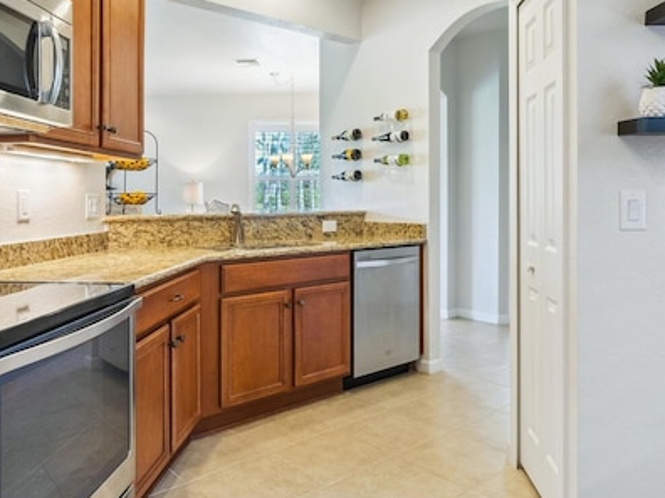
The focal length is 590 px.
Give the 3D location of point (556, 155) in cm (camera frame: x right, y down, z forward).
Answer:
(76, -32, 198)

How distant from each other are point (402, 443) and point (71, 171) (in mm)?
2006

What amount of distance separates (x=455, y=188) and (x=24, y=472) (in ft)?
15.4

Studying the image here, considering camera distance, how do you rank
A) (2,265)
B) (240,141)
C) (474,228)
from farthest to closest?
(240,141)
(474,228)
(2,265)

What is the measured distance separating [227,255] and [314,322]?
0.70m

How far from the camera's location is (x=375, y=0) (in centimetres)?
413

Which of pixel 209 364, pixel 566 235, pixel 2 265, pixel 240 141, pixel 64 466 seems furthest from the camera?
pixel 240 141

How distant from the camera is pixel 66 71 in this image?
1906mm

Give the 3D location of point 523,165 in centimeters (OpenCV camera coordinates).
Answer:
(80, -35, 246)

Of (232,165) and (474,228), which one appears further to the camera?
(232,165)

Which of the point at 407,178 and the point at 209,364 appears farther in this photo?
the point at 407,178

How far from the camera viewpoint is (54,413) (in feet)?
4.98

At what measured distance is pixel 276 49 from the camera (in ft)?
19.0

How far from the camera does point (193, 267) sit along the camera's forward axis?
2752 mm

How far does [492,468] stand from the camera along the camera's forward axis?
2593 mm

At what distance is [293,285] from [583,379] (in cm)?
174

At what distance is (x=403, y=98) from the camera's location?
395 centimetres

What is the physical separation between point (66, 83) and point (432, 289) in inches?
106

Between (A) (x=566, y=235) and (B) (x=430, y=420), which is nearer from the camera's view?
(A) (x=566, y=235)

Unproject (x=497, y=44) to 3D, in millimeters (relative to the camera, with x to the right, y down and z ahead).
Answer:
(1465, -1817, 5113)

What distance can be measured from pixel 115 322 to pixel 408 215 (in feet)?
8.30

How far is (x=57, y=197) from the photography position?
2693mm

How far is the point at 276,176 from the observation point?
8513 mm
